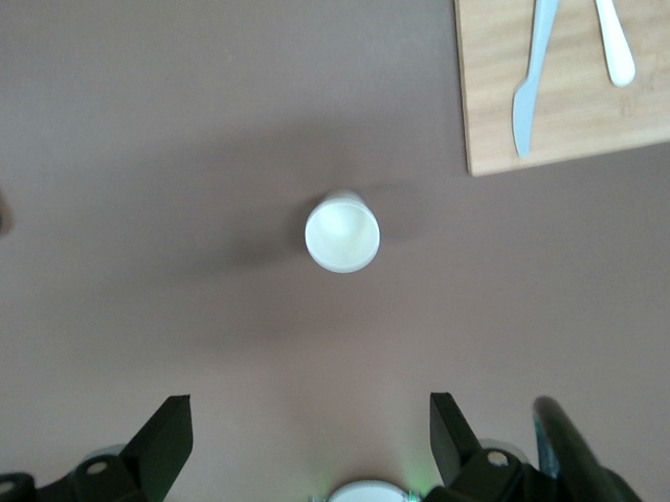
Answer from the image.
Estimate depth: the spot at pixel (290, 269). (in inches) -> 20.4 inches
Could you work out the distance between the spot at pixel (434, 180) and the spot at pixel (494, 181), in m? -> 0.070 meters
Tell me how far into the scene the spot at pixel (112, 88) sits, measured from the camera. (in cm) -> 43.9 centimeters
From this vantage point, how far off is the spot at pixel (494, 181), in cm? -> 47.1 centimeters
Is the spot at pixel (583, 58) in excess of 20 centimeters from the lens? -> Yes
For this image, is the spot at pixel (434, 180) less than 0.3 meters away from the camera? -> No
